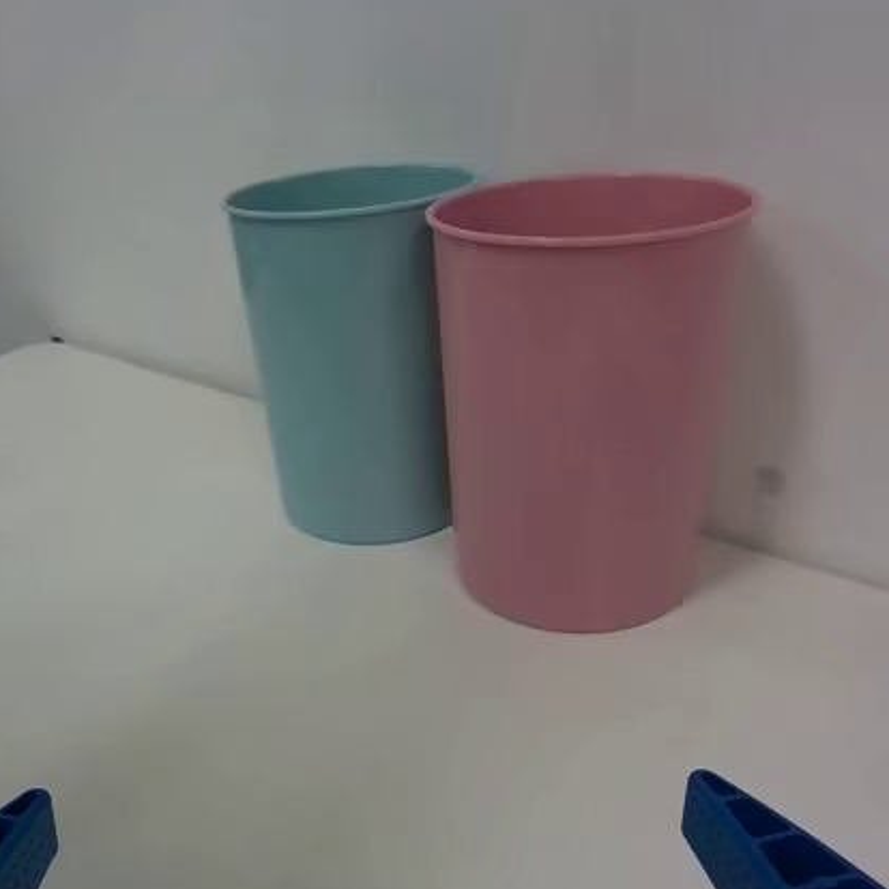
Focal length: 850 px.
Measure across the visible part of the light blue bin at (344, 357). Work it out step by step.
True size ≈ 26.6 cm
Edges: (351, 168), (351, 544)
Size in the image = 544 - 168 = 376 px
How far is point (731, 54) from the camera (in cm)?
43.0
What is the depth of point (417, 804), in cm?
39.4
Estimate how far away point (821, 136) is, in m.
0.420
